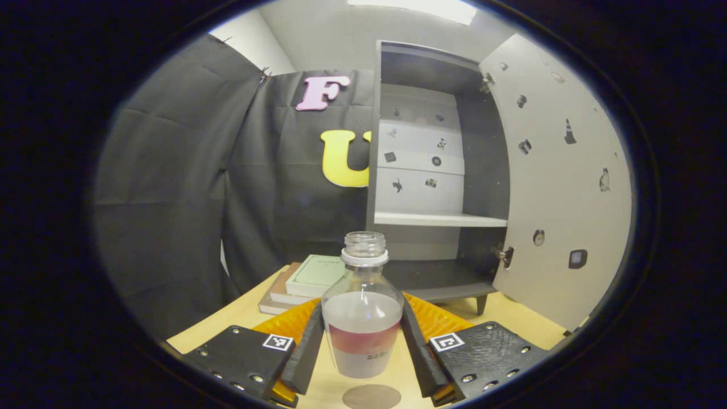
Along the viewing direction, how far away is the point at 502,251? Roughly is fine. About 35 centimeters.
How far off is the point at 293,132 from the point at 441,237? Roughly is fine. About 88 centimeters.
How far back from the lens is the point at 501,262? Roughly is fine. About 35 centimeters.
